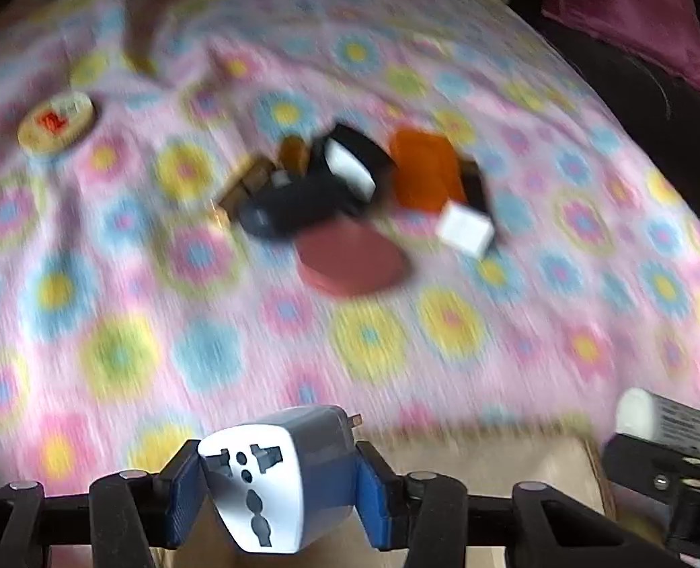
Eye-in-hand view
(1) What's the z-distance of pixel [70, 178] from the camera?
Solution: 35.4 cm.
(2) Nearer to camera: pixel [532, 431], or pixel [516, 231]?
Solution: Pixel [532, 431].
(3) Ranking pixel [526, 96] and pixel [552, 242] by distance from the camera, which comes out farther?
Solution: Pixel [526, 96].
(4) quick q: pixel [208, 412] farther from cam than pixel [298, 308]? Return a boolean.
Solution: False
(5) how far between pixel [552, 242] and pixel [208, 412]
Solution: 33.4 cm.
